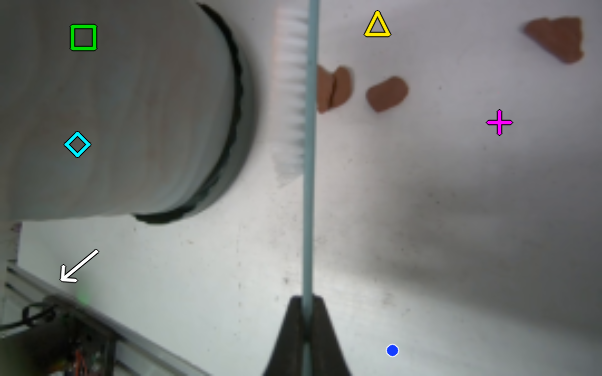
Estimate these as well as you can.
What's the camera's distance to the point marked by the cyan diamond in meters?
0.109

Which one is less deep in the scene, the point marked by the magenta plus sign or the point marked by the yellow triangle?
point marked by the magenta plus sign

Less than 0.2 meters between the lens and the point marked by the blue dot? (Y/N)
Y

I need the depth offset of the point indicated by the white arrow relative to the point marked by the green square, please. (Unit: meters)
0.227

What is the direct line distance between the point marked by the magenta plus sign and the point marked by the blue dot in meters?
0.155

